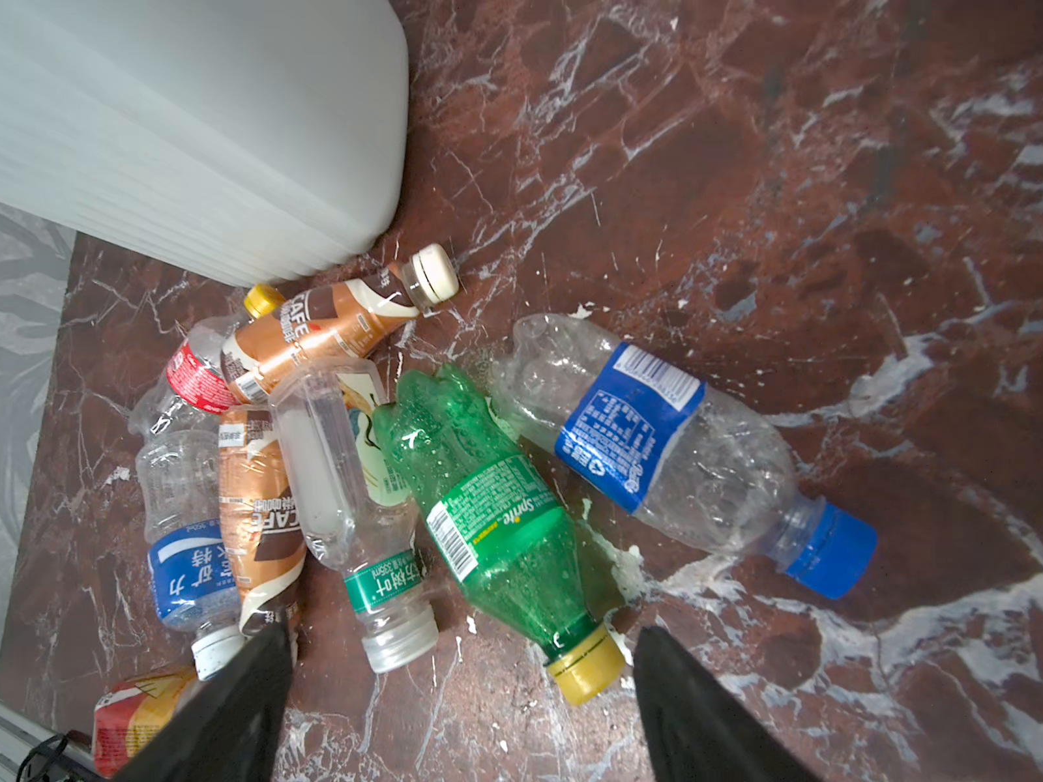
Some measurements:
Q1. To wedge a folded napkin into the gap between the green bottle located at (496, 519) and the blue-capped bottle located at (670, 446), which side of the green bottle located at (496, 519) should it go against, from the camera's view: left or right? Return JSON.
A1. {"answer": "right"}

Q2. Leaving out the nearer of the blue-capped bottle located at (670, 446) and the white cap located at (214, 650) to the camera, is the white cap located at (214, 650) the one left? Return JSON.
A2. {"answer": "yes"}

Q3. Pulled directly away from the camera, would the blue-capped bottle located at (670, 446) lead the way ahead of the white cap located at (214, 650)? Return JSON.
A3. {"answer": "no"}

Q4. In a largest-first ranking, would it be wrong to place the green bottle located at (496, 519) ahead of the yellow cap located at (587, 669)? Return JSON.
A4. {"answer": "no"}

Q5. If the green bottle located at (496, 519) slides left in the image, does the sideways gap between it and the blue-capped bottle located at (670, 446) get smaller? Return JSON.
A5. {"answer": "no"}

